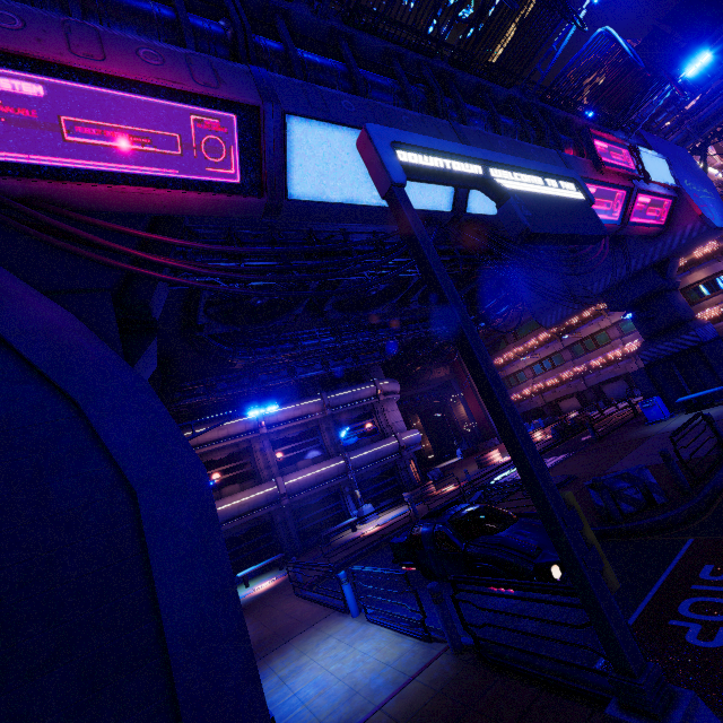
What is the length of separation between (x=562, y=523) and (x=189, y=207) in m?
6.79

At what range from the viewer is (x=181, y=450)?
4863 mm

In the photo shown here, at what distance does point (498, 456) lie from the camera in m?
28.1

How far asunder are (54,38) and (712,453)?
17068 millimetres

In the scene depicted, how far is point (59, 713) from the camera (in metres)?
3.58

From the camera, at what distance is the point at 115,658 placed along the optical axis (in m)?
3.91

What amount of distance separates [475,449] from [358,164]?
4258 centimetres

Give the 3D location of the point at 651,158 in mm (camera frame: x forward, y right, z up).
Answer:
(15477, 12405, 8681)

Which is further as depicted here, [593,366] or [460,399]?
[460,399]

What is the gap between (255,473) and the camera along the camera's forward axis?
23.4 meters

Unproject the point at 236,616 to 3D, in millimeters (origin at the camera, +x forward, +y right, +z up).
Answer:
(4449, -1536, -3135)

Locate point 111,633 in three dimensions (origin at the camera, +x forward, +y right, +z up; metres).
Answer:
(3.97, -2.75, -2.99)

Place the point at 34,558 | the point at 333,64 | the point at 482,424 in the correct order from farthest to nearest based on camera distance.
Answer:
the point at 482,424, the point at 333,64, the point at 34,558

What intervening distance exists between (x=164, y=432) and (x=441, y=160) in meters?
5.31

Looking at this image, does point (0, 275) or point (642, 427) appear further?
point (642, 427)

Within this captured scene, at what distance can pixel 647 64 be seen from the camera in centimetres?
1284

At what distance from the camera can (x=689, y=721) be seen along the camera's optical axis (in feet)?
9.02

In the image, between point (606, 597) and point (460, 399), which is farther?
point (460, 399)

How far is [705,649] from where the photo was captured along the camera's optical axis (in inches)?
178

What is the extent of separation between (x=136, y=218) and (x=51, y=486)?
603 cm

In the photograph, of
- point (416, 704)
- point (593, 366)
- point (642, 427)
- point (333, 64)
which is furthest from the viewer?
point (593, 366)

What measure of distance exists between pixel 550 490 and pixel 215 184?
256 inches

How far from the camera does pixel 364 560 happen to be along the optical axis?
1534 cm
